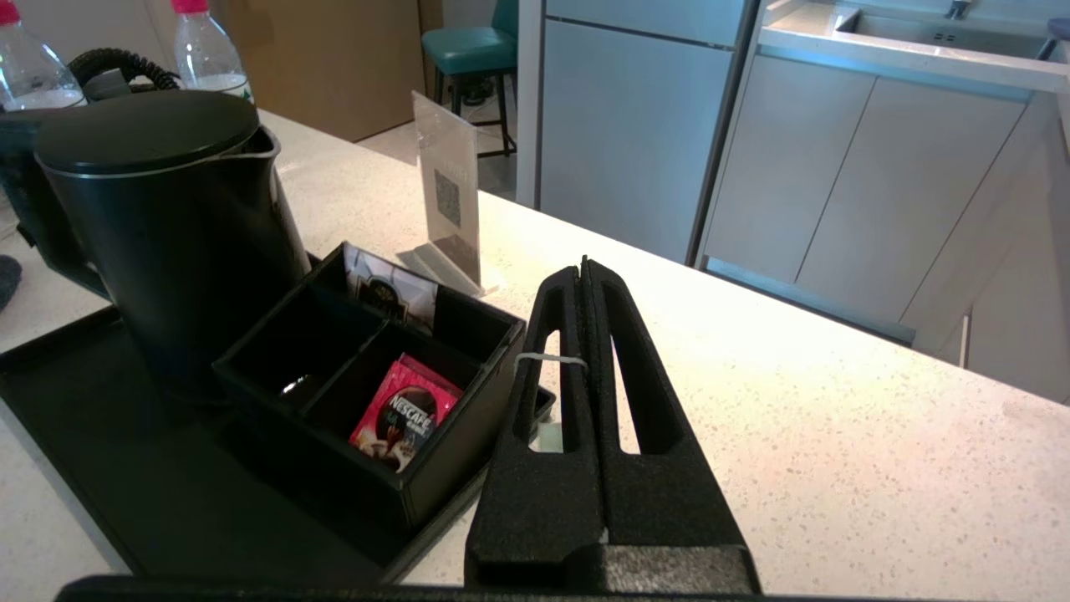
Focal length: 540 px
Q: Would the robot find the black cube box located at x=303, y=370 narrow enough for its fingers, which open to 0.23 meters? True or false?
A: True
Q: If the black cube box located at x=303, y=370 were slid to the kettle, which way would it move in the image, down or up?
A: up
